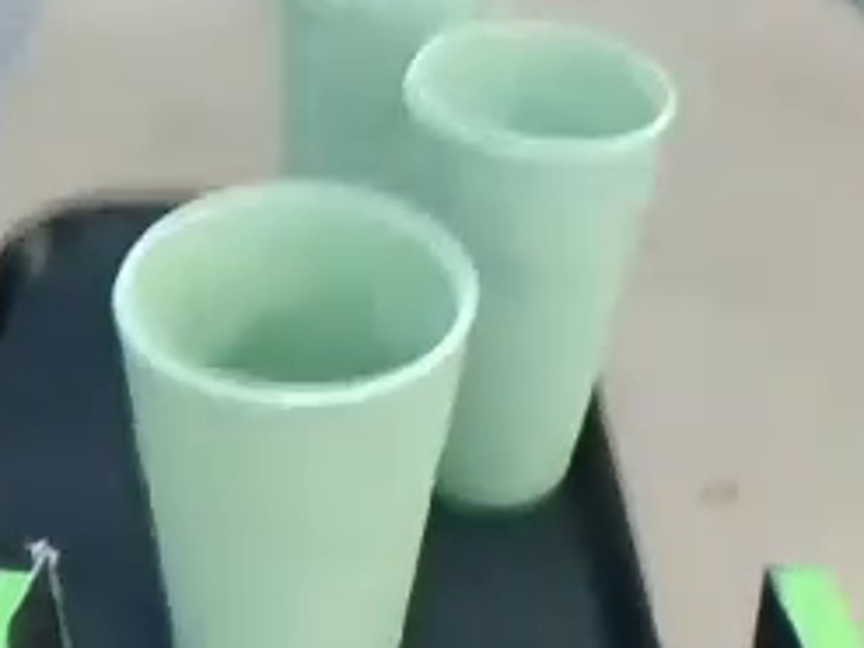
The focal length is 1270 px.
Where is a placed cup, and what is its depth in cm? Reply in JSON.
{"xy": [292, 313], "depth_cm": 35.8}
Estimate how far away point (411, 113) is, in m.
0.394
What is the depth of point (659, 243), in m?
0.629
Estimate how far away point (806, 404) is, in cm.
53.1
